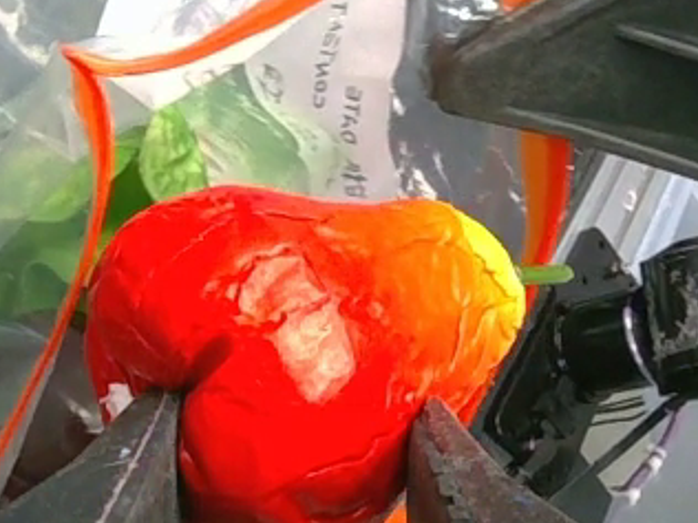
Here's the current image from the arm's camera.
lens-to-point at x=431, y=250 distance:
0.138 m
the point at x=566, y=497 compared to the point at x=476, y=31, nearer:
the point at x=476, y=31
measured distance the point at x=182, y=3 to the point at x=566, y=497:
0.489 m
